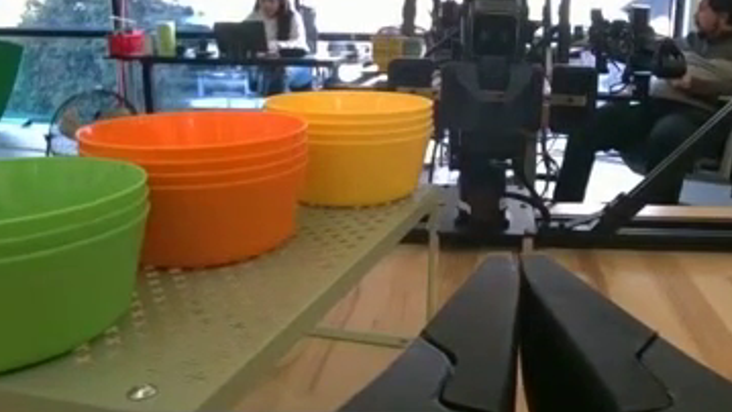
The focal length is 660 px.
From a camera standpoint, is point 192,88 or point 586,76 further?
point 192,88

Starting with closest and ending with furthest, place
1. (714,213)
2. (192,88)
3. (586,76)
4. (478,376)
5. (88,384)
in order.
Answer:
(478,376), (88,384), (586,76), (714,213), (192,88)

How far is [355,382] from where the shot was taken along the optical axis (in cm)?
49.3

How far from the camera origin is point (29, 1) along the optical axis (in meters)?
4.559

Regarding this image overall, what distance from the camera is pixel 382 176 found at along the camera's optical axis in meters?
0.443

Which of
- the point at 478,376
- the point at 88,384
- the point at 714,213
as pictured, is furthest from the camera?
the point at 714,213

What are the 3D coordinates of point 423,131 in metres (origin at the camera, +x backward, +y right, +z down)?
(-0.451, 0.040, -0.051)

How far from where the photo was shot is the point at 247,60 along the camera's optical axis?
12.509 ft

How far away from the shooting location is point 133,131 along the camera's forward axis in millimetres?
385

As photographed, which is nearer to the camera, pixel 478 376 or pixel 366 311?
pixel 478 376

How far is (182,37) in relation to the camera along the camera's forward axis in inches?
159.61

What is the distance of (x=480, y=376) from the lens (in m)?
0.065

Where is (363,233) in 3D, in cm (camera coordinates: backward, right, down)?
(-40.0, 0.0, 1.6)

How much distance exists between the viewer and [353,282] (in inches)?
13.84

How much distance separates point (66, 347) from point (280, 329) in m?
0.077

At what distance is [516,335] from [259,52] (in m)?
3.929

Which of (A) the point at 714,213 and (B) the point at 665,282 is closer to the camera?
(B) the point at 665,282

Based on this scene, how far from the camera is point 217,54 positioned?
3924 millimetres

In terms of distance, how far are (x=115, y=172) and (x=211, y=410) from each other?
0.117 m

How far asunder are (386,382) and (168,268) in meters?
0.297

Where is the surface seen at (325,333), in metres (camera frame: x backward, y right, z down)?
(-0.562, -0.032, 0.105)

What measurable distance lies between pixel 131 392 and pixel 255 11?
3.913m

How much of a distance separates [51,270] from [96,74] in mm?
4662
